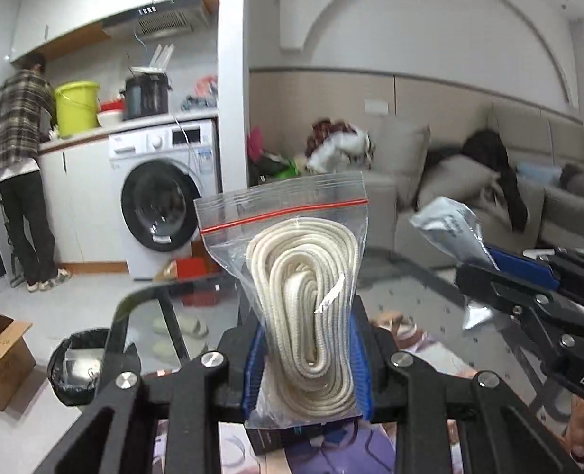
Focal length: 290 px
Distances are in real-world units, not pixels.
The distance from the spot at pixel [333, 130] to the spot at pixel [114, 211] is 139 cm.
From the viewpoint of this photo, the spot at pixel [227, 71] is 122 cm away.
In camera coordinates, the spot at pixel [333, 130] has a depth of 170 cm.
Seen from the camera, the spot at pixel [296, 113] lies at a depth of 179 cm.
Seen from the camera, the spot at pixel [114, 211] lies at a depth of 143 cm.
The distance between the camera and the spot at pixel [450, 110] comes out to 183 cm.
Straight-line distance, the spot at pixel [227, 71] to the spot at pixel [296, 113]: 66 cm.
